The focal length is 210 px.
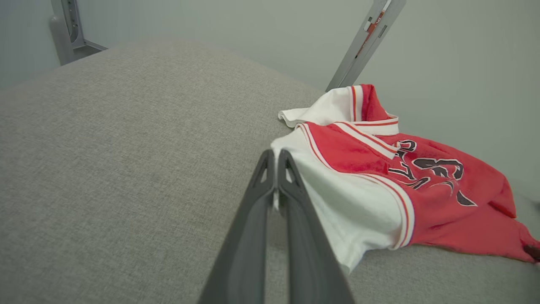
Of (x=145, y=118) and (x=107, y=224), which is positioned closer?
(x=107, y=224)

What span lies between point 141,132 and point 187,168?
61mm

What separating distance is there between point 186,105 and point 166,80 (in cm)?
6.0

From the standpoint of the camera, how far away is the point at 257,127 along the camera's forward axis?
0.25m

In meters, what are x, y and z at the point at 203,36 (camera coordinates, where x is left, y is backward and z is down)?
(0.227, -0.703, -0.378)

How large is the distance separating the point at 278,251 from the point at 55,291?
0.14m

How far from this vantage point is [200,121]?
0.23 m

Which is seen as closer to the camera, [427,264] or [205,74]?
[427,264]

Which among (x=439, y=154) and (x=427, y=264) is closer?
(x=427, y=264)

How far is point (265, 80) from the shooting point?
35.7cm

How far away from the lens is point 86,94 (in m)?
0.21

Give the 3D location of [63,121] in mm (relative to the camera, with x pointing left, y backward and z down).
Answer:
(190, -182, -23)

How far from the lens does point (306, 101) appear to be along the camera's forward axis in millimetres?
344

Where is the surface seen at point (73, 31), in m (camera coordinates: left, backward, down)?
(0.746, -0.739, -0.436)

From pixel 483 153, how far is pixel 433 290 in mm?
859

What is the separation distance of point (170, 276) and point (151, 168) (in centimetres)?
8.7

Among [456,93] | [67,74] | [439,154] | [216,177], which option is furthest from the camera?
[456,93]

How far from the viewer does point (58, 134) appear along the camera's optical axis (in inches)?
6.75

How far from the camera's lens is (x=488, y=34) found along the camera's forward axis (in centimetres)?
52.8

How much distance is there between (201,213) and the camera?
16.3 cm

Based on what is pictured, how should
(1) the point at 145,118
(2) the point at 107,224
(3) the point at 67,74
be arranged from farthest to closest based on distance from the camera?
(3) the point at 67,74
(1) the point at 145,118
(2) the point at 107,224

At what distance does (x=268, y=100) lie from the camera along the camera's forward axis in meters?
0.31

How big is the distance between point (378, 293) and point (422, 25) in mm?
694
